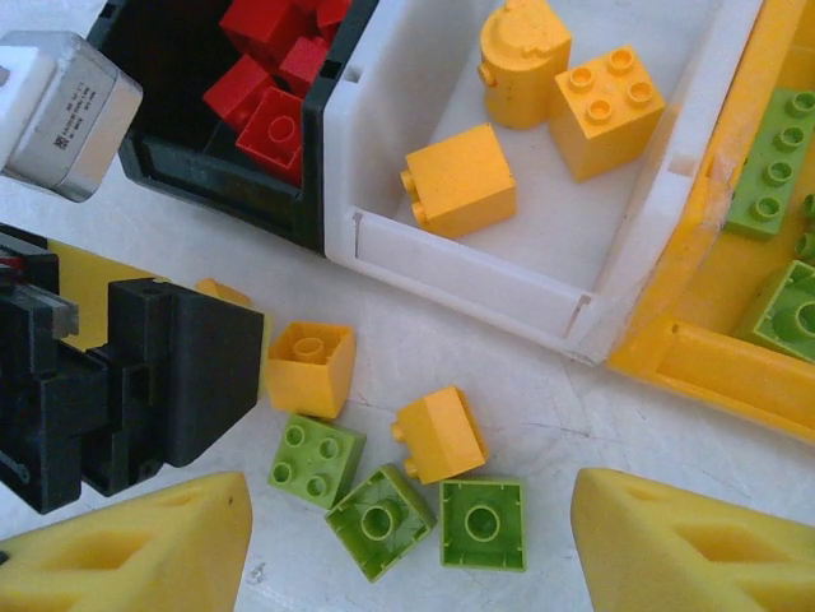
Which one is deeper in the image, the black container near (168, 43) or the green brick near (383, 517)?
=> The black container.
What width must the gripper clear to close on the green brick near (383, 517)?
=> 3.5 centimetres wide.
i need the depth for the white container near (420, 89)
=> Roughly 21.5 centimetres.
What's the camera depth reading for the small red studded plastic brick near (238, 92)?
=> It's 24.3 centimetres away.
